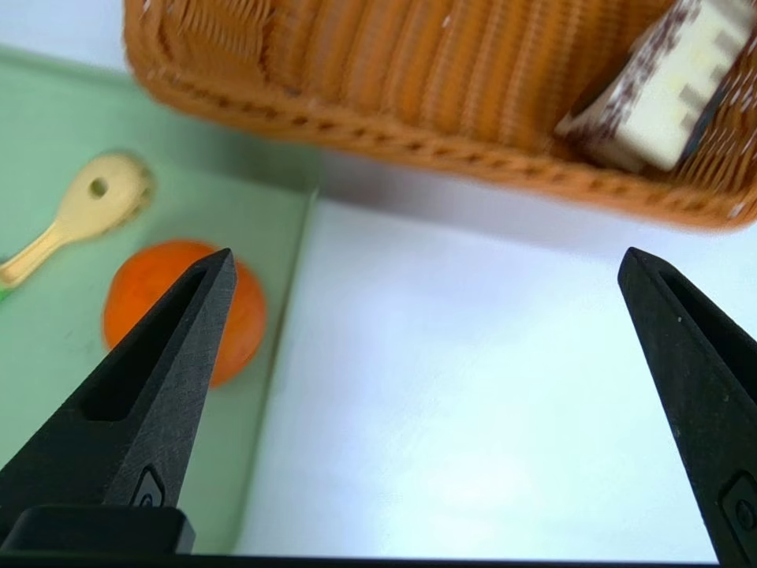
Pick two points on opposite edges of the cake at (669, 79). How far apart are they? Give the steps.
Physical size: about 4.9 cm
Edges: (633, 45), (711, 119)
Size in the image = sqrt((711 - 633)^2 + (119 - 45)^2) = 108 px
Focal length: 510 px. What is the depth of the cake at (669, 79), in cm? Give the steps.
Distance = focal length * physical size / size in the image = 510 * 4.9 / 108 = 23.1 cm
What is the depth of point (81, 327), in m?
0.289
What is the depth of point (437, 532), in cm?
29.7
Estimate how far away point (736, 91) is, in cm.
24.2
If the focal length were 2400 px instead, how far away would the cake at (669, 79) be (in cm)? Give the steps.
Distance = focal length * physical size / size in the image = 2400 * 4.9 / 108 = 108.9 cm
